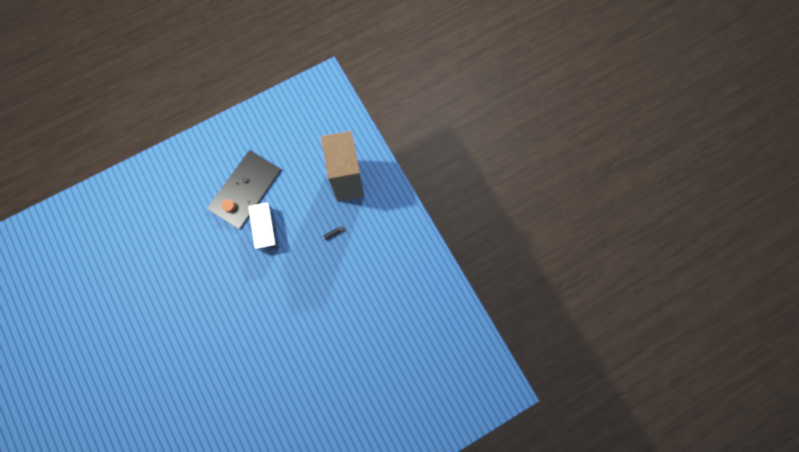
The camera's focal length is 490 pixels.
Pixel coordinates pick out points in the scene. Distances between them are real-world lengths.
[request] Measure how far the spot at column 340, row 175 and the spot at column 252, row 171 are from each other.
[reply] 30.4 cm
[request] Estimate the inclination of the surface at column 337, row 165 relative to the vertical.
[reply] 90 degrees
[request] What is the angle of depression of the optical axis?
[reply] 78 degrees
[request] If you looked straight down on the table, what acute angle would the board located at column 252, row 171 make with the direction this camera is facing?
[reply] 28 degrees
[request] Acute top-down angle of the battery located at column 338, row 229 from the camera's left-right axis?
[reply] 31 degrees
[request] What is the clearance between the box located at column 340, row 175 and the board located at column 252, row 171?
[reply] 12.3 cm
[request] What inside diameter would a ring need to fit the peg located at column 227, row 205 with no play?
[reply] 2.8 cm
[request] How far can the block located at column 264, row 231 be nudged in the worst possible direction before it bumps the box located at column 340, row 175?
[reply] 15.9 cm
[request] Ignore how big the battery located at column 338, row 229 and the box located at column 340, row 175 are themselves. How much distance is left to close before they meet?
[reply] 6.3 cm
